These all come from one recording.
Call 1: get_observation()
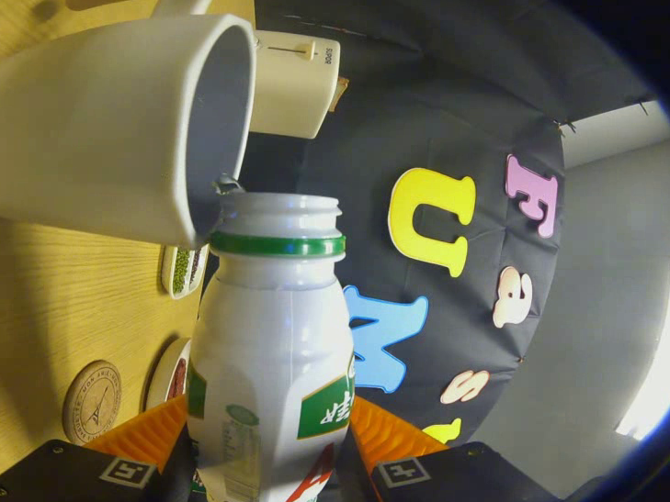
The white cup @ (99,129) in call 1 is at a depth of 46 mm.
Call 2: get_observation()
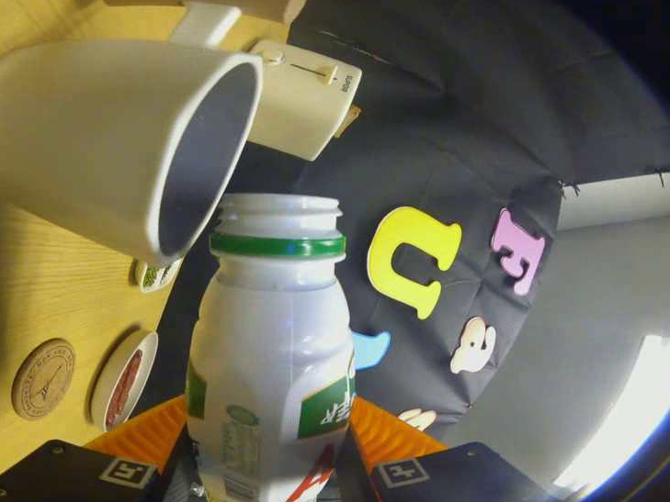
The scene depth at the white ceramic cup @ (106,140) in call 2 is 52 mm.
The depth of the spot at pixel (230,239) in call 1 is 74 mm.
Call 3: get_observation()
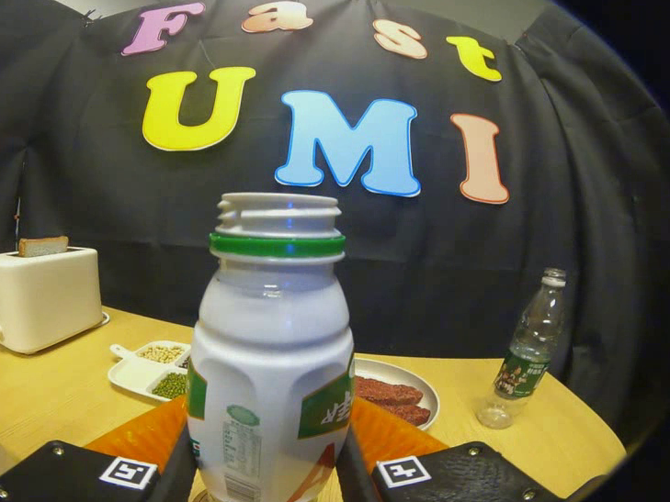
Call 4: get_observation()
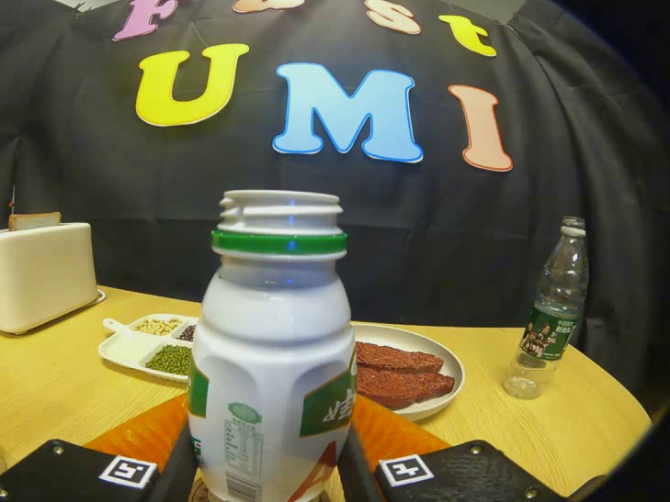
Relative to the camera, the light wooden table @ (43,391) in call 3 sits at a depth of 190 mm.
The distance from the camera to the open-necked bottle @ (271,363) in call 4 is 70 mm.
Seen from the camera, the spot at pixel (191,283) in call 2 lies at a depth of 696 mm.
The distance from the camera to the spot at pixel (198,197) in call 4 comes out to 652 mm.
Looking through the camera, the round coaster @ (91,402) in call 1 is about 145 mm away.
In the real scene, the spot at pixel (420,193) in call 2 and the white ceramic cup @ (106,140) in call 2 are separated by 1000 mm, point to point.
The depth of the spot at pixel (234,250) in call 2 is 74 mm.
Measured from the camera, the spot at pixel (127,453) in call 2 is 58 mm away.
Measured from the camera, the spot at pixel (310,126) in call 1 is 510 mm away.
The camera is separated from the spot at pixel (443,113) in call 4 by 650 mm.
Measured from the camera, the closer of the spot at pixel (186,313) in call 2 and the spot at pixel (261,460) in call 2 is the spot at pixel (261,460) in call 2.
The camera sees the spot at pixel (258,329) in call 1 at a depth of 72 mm.
